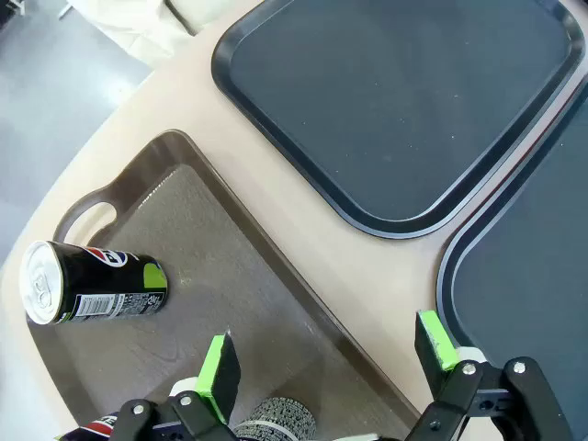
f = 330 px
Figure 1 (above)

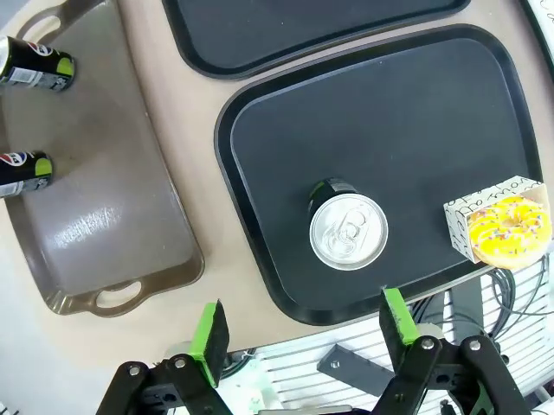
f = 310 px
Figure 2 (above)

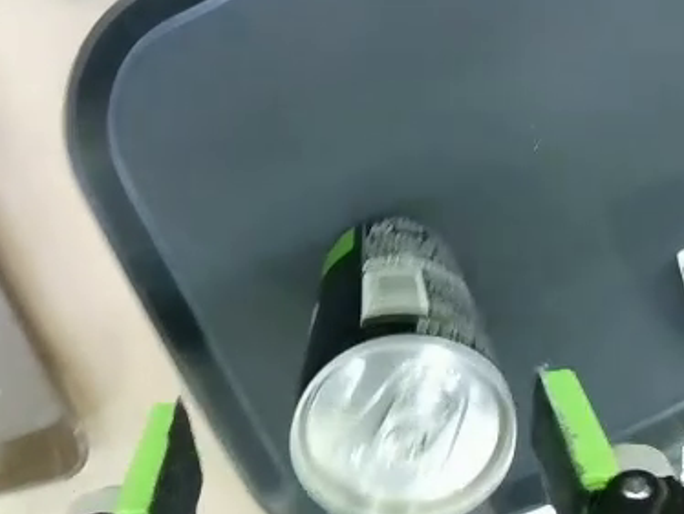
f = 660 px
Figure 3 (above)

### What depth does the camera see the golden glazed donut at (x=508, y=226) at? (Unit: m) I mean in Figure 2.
about 0.235 m

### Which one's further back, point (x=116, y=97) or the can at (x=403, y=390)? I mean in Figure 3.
point (x=116, y=97)

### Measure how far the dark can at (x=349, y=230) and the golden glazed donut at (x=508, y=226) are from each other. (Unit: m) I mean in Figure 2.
about 0.171 m

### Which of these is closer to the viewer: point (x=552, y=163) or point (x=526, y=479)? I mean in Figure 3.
point (x=552, y=163)

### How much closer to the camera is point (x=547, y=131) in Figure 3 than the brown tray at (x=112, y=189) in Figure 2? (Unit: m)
0.098 m

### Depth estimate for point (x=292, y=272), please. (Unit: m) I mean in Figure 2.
about 0.331 m

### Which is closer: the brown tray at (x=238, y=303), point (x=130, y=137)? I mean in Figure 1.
the brown tray at (x=238, y=303)

